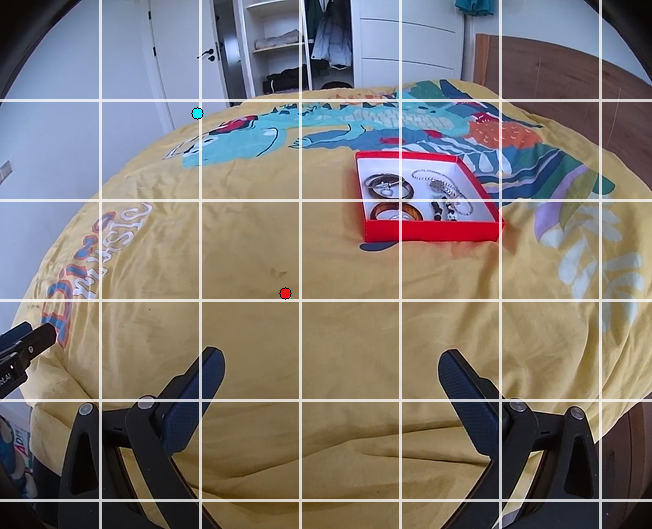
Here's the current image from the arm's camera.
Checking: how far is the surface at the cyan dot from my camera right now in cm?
157.6
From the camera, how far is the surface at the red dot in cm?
27.0
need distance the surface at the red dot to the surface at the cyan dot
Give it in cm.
222.5
